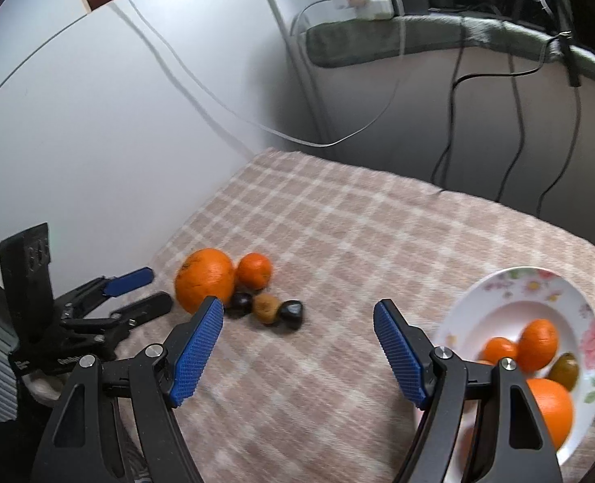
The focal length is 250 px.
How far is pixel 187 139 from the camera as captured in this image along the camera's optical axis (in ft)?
1.136

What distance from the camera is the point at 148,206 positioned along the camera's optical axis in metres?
0.338

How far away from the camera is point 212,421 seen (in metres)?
0.174

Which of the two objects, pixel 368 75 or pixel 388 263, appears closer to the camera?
pixel 388 263

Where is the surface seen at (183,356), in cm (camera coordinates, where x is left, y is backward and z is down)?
(3.9, -7.2, 3.9)

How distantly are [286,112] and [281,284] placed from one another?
14.73 inches

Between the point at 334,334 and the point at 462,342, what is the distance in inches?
4.23

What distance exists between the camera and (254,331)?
22.7 cm

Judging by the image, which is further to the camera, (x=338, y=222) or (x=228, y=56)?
(x=228, y=56)

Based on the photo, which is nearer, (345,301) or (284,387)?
(284,387)

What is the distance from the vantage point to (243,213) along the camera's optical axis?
352mm

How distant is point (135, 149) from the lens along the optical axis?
291mm

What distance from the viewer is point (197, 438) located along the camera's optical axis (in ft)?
0.537

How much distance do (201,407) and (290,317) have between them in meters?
0.127

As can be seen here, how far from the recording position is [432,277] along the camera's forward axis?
0.669ft

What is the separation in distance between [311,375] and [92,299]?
0.726 ft

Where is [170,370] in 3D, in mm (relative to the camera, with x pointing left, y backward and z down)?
(41, -66, 42)

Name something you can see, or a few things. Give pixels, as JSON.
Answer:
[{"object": "flowered plate", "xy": [571, 293]}]
